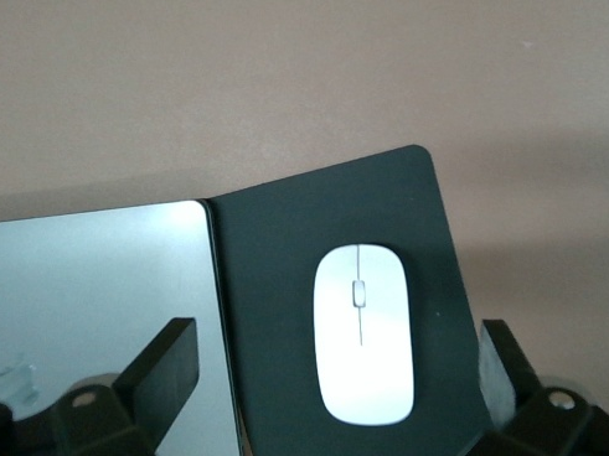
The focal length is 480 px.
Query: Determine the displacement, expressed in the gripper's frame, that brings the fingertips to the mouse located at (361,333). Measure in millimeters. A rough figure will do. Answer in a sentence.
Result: The gripper should go 6 millimeters to the right, 49 millimeters down and 117 millimeters forward.
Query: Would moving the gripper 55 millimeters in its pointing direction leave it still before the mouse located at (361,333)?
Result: yes
